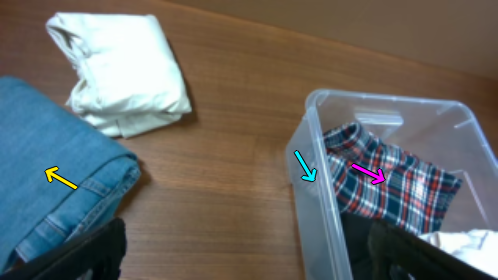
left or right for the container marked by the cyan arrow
Right
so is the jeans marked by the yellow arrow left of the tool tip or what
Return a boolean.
True
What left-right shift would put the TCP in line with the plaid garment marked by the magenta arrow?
20.2 cm right
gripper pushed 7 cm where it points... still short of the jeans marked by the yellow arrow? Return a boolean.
True
